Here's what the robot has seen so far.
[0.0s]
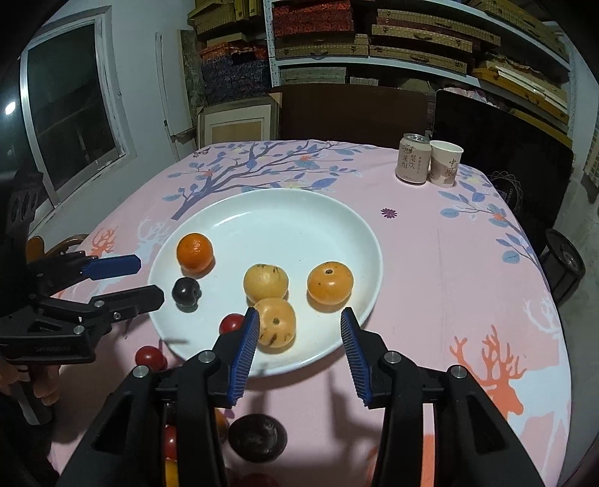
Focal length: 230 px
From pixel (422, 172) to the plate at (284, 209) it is 11.0 inches.
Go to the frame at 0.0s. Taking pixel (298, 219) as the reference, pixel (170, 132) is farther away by 36.0 inches.
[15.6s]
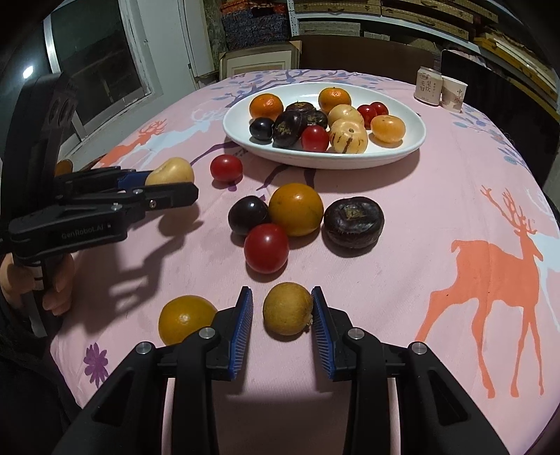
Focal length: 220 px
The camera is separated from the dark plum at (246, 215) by 5.7 inches.
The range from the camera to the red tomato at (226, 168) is 7.5 inches.
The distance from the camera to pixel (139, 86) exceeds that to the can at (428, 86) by 24.2 inches.
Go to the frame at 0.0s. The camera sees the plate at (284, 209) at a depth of 12.6 inches.
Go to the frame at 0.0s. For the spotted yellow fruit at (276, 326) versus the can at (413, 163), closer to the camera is the spotted yellow fruit.
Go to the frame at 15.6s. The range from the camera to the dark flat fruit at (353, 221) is 5.4 inches.
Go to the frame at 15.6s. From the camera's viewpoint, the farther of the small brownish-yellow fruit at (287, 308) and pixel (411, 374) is the small brownish-yellow fruit at (287, 308).
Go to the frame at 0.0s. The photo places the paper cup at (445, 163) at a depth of 13.9 inches.
